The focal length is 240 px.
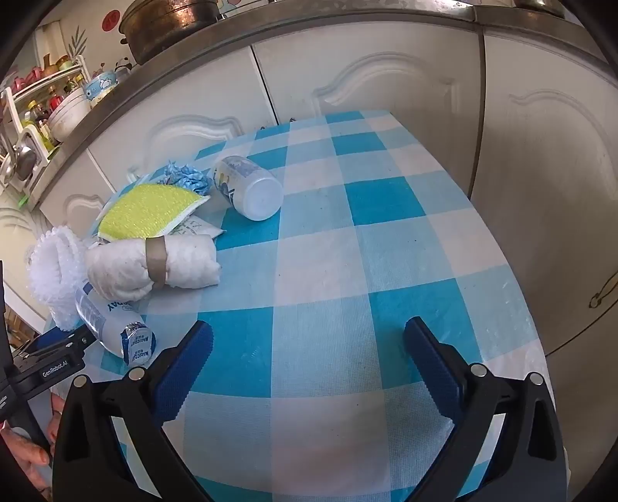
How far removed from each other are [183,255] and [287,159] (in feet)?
0.578

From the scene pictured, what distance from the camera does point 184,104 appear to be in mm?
308

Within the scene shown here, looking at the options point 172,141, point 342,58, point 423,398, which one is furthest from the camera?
point 172,141

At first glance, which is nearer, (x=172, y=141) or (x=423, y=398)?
(x=423, y=398)

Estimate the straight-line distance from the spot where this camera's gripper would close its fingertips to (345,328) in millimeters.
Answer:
19

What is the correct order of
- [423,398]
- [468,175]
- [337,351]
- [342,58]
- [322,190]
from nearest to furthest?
[423,398] → [337,351] → [322,190] → [342,58] → [468,175]

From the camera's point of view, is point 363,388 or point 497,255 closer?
point 363,388

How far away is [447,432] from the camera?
0.076 m

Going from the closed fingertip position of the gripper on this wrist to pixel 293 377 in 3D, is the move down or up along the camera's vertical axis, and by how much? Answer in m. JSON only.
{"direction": "down", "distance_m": 0.028}

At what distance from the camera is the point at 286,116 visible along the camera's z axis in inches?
13.97

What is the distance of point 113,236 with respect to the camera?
0.165m

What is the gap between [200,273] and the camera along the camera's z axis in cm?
14.2

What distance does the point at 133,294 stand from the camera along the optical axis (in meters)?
0.122

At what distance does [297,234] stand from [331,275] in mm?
47

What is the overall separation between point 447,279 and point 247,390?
13.4 cm

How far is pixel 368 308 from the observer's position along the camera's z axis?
0.130 meters

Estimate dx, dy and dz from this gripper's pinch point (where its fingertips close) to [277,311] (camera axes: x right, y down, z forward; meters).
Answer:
(-0.022, -0.002, 0.012)

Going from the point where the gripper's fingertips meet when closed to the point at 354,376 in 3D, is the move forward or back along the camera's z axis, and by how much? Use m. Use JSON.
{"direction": "back", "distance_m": 0.021}

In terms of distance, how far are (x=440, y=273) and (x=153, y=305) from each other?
217 mm

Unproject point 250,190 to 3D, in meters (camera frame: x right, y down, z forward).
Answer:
(-0.044, -0.048, 0.168)

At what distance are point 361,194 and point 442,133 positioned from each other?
34.5 centimetres

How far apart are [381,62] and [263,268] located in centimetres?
37.3

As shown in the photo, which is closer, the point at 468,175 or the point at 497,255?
the point at 497,255

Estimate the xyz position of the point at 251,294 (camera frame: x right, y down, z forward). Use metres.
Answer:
(-0.039, 0.026, 0.153)

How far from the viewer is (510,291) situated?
110 millimetres

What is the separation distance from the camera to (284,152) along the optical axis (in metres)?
0.274

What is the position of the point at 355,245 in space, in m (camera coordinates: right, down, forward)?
(0.030, -0.007, 0.160)
